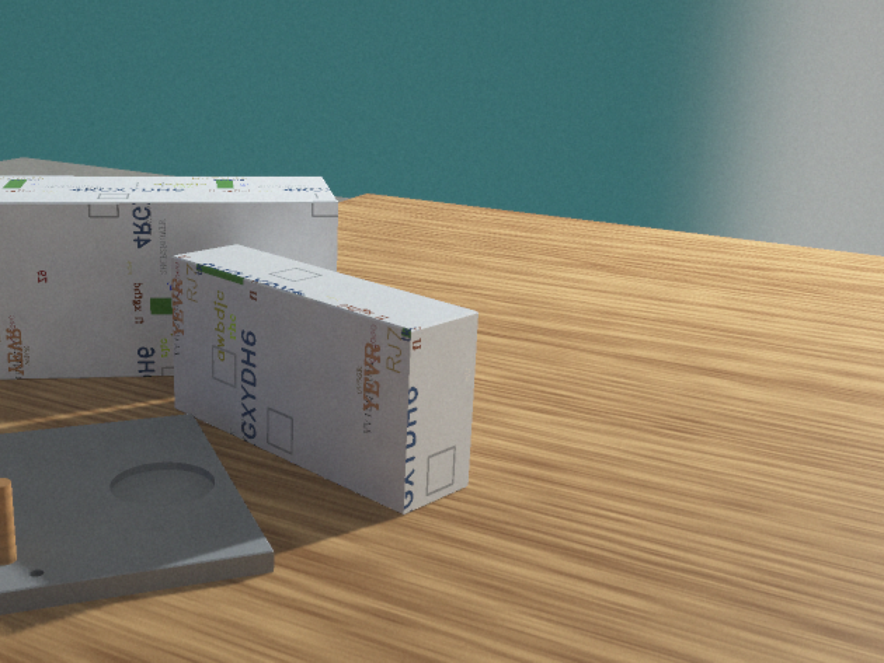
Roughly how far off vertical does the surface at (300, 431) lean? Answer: 0 degrees
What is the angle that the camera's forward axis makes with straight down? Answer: 73 degrees
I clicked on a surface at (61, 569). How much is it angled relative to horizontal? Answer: 0 degrees
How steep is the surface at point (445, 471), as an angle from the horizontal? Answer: 90 degrees
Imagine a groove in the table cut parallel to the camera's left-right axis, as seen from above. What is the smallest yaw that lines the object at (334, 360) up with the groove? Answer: 41 degrees
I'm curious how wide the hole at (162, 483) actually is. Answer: 1.7 in
